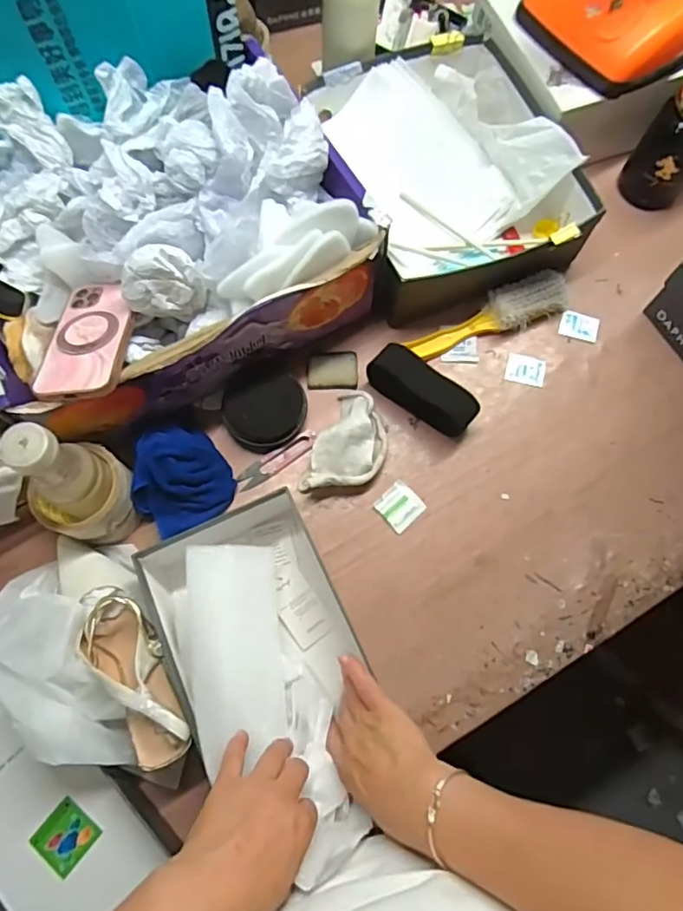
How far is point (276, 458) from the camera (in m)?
0.641
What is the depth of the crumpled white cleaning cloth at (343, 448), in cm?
62.8
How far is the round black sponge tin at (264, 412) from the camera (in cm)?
63.9
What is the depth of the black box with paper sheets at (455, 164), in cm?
70.3
